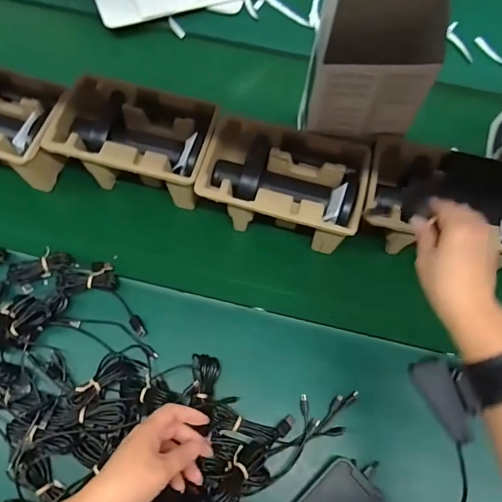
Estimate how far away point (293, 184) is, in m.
0.58
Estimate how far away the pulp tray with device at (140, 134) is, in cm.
64.7
